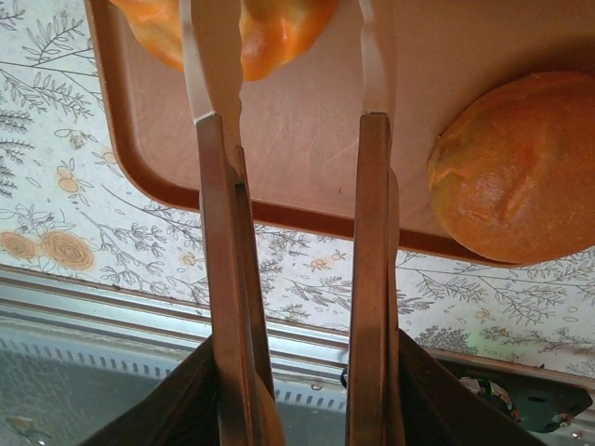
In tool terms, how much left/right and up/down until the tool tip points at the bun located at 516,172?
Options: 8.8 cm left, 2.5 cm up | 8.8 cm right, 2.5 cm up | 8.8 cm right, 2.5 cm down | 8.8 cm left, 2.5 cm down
8.8 cm right, 2.5 cm up
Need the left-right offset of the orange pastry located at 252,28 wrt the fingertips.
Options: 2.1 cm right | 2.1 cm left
2.1 cm left
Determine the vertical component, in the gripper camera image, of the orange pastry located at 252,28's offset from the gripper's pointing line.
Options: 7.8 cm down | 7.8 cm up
7.8 cm up
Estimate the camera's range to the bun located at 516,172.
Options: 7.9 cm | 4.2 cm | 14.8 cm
14.8 cm
